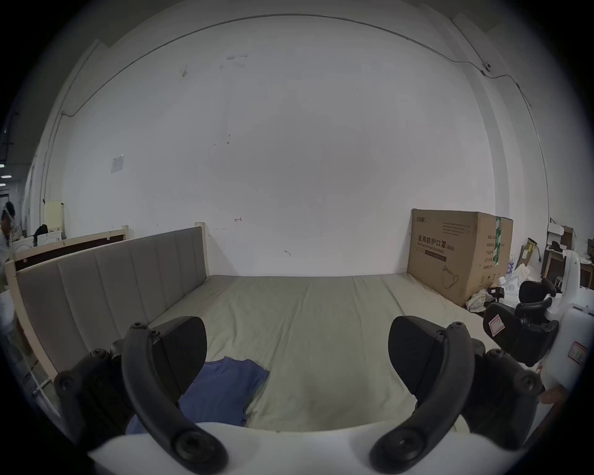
What is the range offset of pixel (x=185, y=208) behind pixel (x=402, y=328)?
Answer: Approximately 103.7 cm.
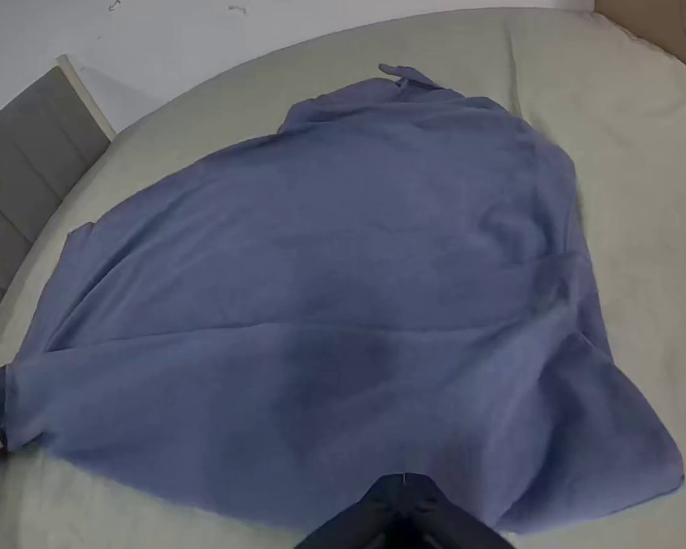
What is the range offset of pixel (x=116, y=433) behind pixel (x=283, y=416)?
Answer: Approximately 2.9 cm.
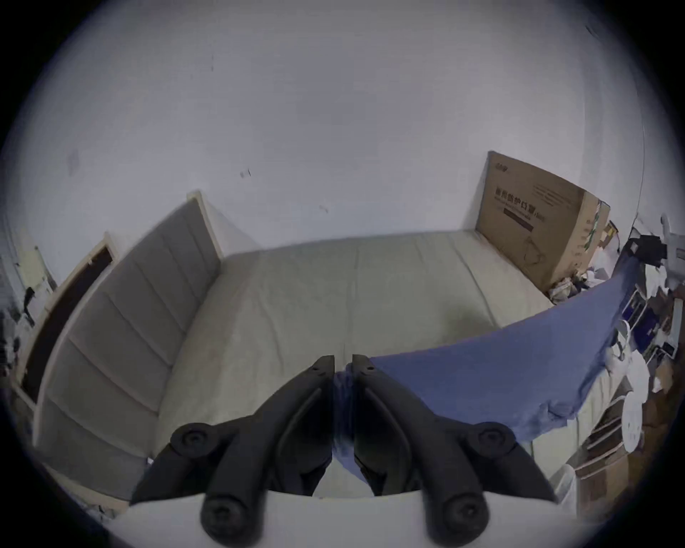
What is the range offset of pixel (x=358, y=270) behind pixel (x=393, y=394)?
Answer: Approximately 73.1 cm.
